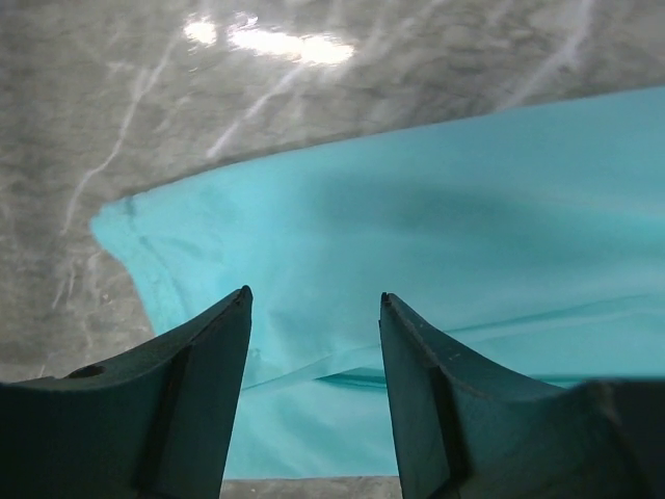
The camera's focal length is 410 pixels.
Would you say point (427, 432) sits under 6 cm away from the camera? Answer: No.
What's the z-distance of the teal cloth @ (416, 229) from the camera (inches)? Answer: Looks like 8.5 in.
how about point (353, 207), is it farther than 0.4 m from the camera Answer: No.
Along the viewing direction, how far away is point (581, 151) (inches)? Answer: Somewhere near 7.6 in.
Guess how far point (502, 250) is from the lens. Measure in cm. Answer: I'd say 21.5 cm.
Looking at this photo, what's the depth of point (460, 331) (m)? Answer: Depth: 0.236 m.
